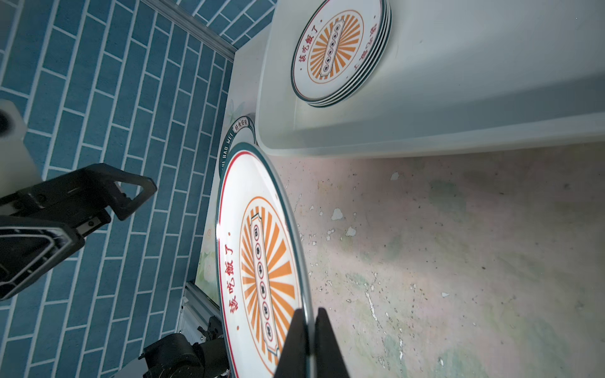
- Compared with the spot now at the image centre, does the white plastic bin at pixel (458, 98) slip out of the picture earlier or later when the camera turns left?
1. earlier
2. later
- 1
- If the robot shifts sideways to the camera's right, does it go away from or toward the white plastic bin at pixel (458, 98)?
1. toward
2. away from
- 1
